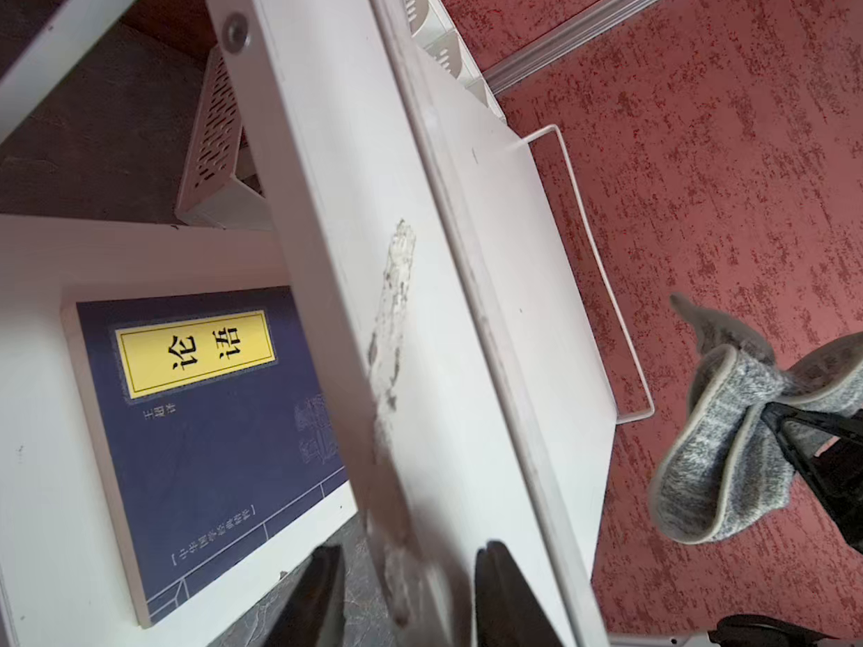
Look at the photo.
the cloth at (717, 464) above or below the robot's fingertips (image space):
Above
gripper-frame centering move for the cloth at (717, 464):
Right 203 millimetres, then down 144 millimetres
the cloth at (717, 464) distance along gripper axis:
169 millimetres
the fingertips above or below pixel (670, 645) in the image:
Above
